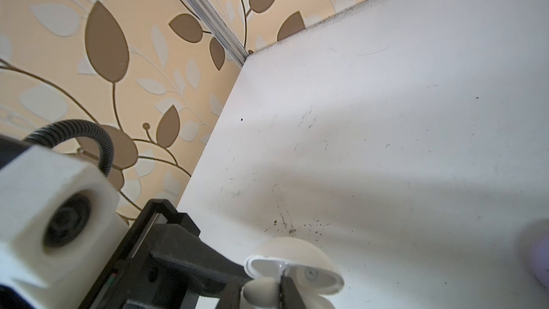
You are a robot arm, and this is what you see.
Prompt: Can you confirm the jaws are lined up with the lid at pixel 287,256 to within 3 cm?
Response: yes

